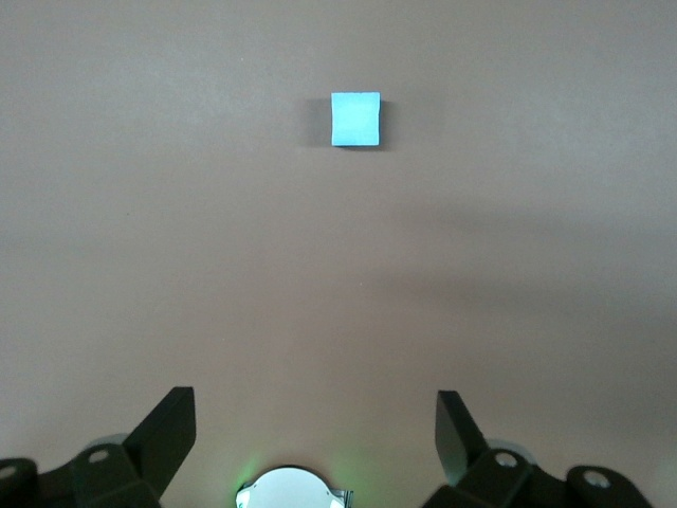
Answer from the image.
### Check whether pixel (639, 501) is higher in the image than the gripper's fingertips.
no

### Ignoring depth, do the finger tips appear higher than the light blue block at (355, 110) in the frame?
no

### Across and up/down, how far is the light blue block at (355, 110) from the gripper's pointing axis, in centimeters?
right 2.7 cm / up 21.1 cm

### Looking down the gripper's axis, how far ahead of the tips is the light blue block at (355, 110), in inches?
13.7 in

